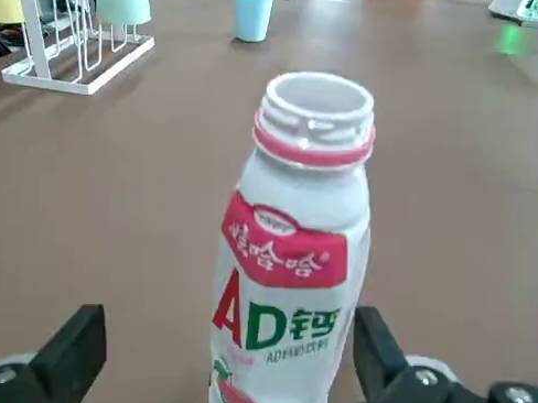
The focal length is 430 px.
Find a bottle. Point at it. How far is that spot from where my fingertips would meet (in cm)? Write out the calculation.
Where the fingertips would meet: pixel (232, 312), depth ≈ 15.6 cm
Bottle: pixel (288, 290), depth ≈ 15.4 cm
Forward = object depth − fingertip depth = 15.4 − 15.6 = -0.2 cm
Right of the fingertips ≈ 2.0 cm
Down from the fingertips ≈ -0.9 cm
Total distance = √(forward² + right² + down²) = √((-0.2)² + 2.0² + (-0.9)²) = 2.2 cm
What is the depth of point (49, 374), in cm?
10.6
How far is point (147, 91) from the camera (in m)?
0.59
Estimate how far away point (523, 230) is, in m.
0.40
